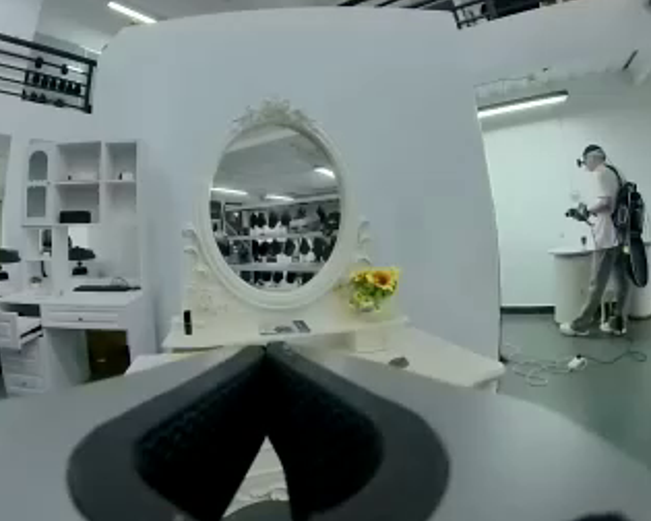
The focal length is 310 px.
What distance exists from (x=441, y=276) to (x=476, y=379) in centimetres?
46.5

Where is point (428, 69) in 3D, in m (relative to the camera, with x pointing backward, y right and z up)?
(-1.131, 0.455, 0.760)

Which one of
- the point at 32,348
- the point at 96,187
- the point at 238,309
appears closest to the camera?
the point at 238,309

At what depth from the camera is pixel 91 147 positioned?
181.1cm

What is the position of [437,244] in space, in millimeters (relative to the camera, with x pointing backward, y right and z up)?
(-1157, 411, 49)

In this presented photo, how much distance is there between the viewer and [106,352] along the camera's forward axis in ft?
7.878

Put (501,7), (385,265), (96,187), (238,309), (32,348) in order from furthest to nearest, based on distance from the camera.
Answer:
(501,7) → (96,187) → (32,348) → (385,265) → (238,309)

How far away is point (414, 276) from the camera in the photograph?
3.775 feet

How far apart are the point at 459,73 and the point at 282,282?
110.5 centimetres

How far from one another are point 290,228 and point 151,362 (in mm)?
644

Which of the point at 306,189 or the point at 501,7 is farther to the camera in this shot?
the point at 501,7

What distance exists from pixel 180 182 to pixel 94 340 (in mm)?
1659

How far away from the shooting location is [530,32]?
7.341ft

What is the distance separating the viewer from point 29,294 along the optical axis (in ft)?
5.265

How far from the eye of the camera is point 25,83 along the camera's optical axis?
7.392ft

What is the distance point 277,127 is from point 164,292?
5.653 feet

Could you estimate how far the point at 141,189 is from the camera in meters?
1.991

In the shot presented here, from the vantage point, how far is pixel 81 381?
1.954m

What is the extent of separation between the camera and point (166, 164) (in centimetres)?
209.6

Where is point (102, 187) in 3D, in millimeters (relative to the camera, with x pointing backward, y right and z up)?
(-1866, -1611, 482)

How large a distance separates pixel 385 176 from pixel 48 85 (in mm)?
4248

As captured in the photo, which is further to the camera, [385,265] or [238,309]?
[385,265]

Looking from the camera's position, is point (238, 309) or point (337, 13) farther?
point (337, 13)
